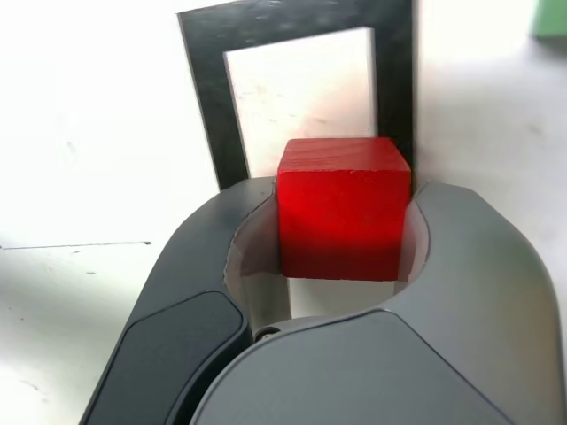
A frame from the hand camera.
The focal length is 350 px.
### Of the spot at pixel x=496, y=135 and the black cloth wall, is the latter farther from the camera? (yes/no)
I can't tell, because I don't see any black cloth wall.

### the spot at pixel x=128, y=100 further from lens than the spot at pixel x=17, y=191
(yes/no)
no

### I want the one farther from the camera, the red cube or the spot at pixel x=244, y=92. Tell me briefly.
Farther: the spot at pixel x=244, y=92

